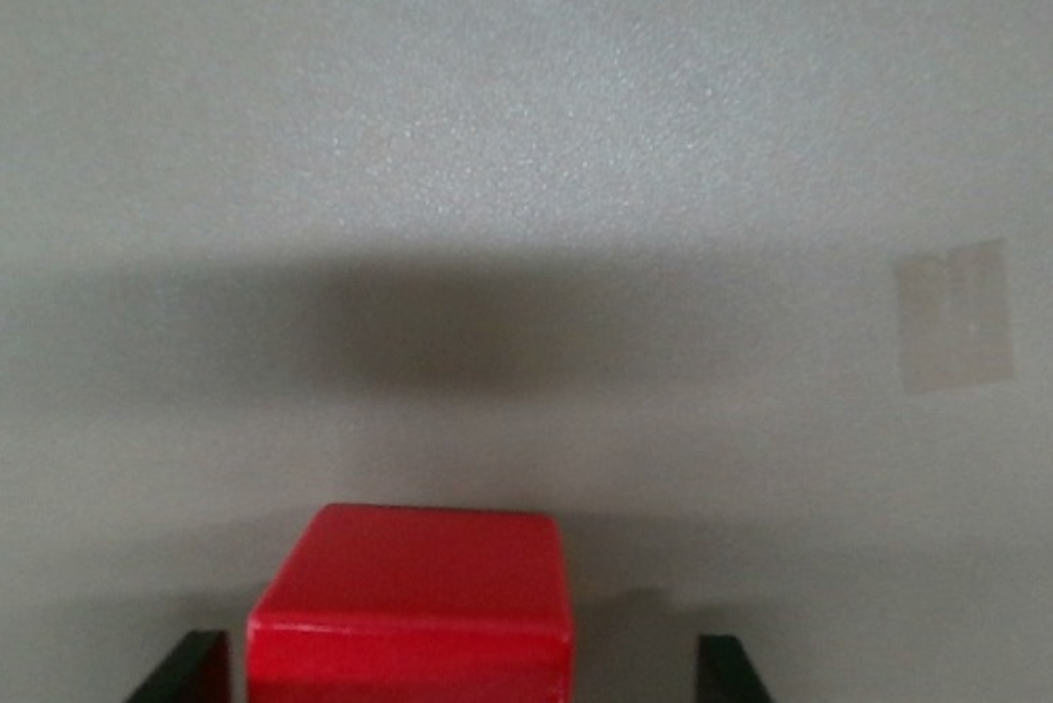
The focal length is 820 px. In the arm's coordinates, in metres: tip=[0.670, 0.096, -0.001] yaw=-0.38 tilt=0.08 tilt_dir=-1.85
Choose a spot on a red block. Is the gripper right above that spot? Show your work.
Red block: pixel (414, 636)
Where the gripper would land: (465, 654)
Gap right in the image ≈ -0.004 m
Gap up in the image ≈ 0.027 m
Image right, in the arm's axes = (cos(yaw), sin(yaw)) = (cos(-0.38), sin(-0.38)) = (0.929, -0.371)
Image up, in the arm's axes = (-sin(yaw), cos(yaw)) = (0.371, 0.929)
Move = gap right · image right + gap up · image up = -0.004 · (0.929, -0.371) + 0.027 · (0.371, 0.929) = (0.006, 0.027) m
Goal = tip + move = (0.670, 0.096) + (0.006, 0.027) = (0.676, 0.123) m
Length of the move = √(0.006² + 0.027²) = 0.028 m
Lined up (within 0.02 m)? 0.028 ≥ 0.02, so no
